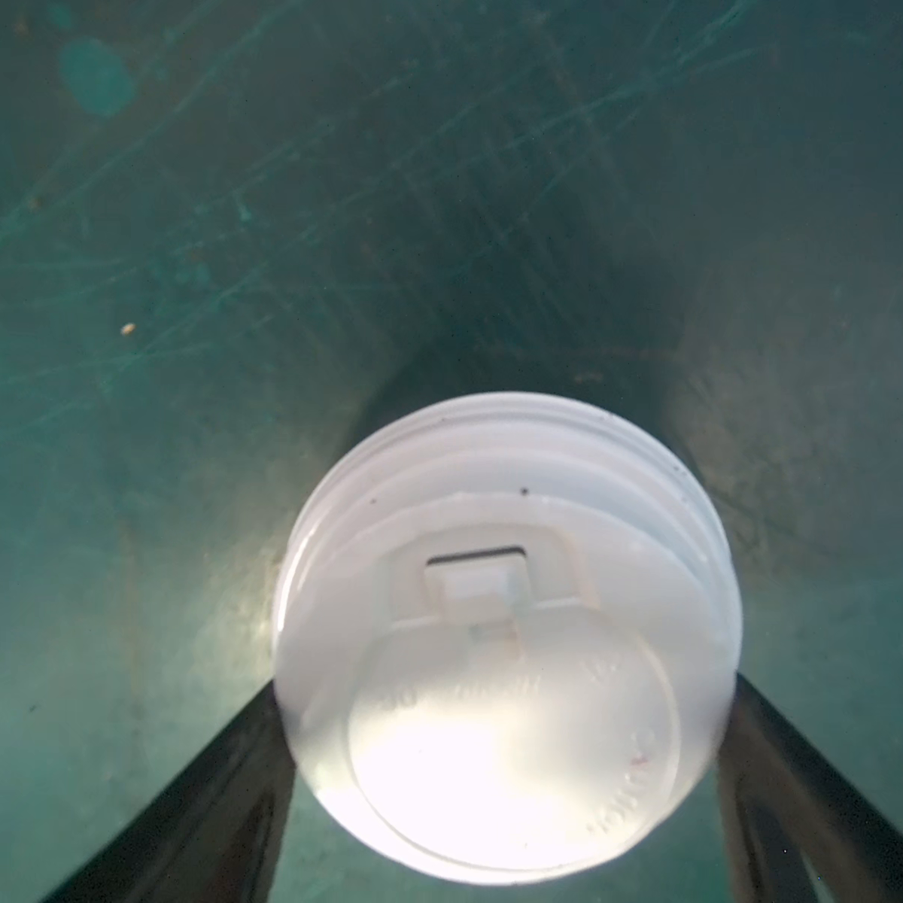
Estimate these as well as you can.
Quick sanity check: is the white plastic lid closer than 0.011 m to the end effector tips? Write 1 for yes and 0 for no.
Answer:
0
